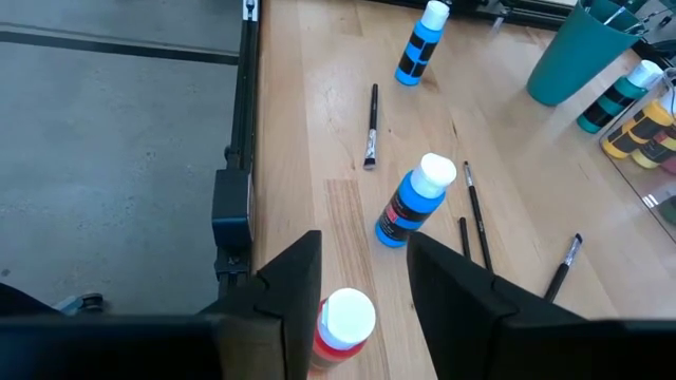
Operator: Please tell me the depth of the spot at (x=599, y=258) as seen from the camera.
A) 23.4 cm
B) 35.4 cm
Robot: B)
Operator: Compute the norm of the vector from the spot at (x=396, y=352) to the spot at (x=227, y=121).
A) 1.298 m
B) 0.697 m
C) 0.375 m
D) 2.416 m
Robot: A)
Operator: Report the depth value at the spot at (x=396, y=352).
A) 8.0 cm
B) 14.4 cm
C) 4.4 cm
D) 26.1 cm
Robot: D)
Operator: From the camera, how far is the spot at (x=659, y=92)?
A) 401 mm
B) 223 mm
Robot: A)
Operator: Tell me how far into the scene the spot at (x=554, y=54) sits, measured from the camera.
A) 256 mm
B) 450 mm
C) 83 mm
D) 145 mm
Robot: B)
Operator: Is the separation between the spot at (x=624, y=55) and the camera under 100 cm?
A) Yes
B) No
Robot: A)
